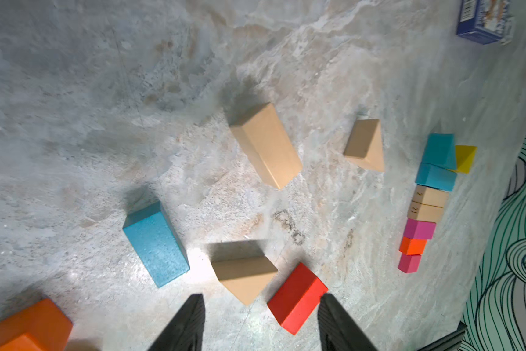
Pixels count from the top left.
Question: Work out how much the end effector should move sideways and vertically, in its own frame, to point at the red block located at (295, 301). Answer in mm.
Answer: Right 36 mm, down 105 mm

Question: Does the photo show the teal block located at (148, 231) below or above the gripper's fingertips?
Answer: Above

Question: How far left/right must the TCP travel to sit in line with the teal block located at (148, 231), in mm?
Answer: Left 74 mm

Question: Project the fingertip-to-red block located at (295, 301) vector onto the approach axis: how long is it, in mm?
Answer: 77 mm

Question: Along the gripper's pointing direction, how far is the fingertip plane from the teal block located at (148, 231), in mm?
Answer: 47 mm

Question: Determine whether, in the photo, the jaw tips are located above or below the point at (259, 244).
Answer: Below

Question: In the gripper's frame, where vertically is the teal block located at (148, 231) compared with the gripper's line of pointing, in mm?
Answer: Up 2 mm

